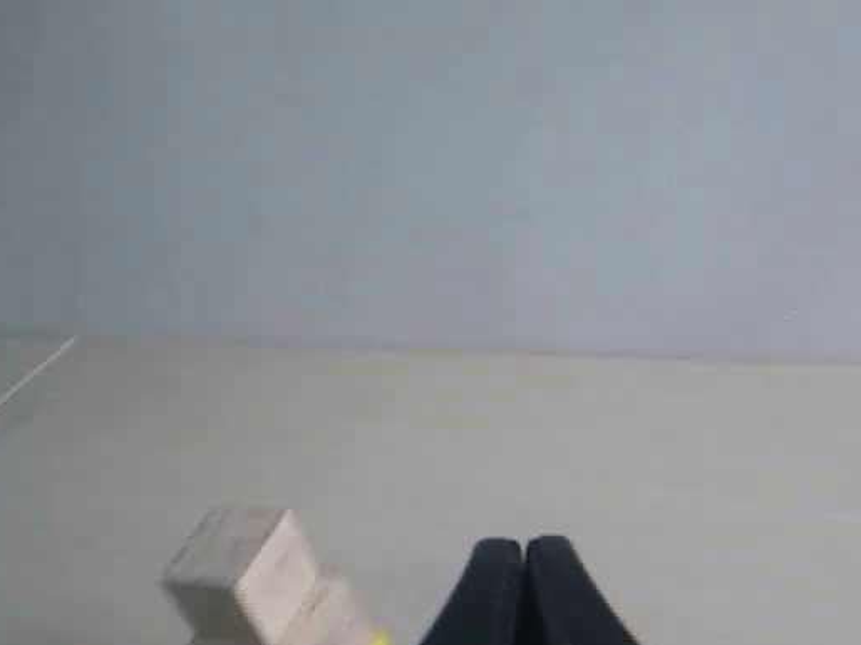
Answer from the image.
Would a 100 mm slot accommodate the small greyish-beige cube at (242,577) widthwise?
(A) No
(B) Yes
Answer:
(B)
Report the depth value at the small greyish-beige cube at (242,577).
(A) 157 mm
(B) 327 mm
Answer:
(B)
